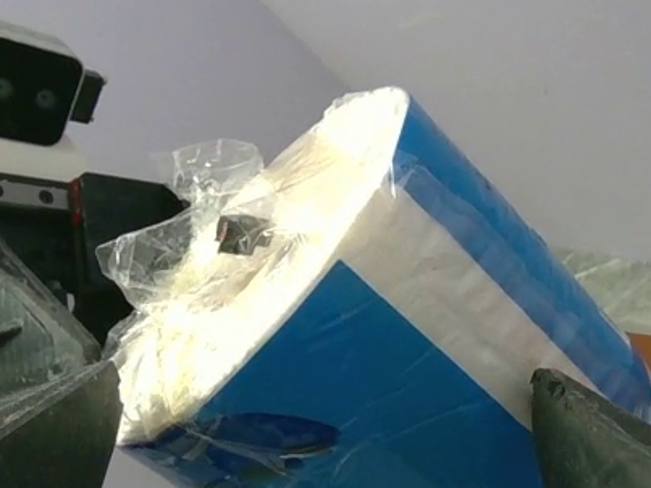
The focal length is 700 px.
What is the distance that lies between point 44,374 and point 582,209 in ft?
1.888

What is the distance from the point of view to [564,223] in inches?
28.24

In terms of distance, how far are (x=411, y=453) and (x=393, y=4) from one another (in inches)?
21.24

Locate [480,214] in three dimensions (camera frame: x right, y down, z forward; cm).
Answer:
(3.1, -0.6, 14.0)

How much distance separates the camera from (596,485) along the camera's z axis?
10.4 centimetres

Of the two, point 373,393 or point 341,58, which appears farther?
point 341,58

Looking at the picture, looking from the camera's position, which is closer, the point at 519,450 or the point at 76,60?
the point at 519,450

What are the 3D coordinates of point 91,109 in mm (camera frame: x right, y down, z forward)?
(-103, -59, 317)

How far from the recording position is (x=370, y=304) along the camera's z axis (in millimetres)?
128

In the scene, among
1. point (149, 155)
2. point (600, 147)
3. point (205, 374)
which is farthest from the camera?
point (149, 155)

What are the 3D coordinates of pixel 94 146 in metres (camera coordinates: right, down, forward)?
(-0.240, -0.100, 0.745)

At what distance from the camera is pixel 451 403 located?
0.440ft

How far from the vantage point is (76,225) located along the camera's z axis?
0.293m

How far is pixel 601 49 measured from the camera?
470 mm

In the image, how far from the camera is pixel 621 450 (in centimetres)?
9.6

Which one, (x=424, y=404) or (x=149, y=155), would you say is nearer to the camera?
(x=424, y=404)

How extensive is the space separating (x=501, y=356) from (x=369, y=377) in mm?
27

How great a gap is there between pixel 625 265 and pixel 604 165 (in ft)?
0.450

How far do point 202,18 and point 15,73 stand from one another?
1.699 feet

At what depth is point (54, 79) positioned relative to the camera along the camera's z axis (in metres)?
0.292

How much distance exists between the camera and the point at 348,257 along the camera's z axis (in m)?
0.126

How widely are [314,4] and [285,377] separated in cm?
64.7

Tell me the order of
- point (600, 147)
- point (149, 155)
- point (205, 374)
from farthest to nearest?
point (149, 155) > point (600, 147) > point (205, 374)
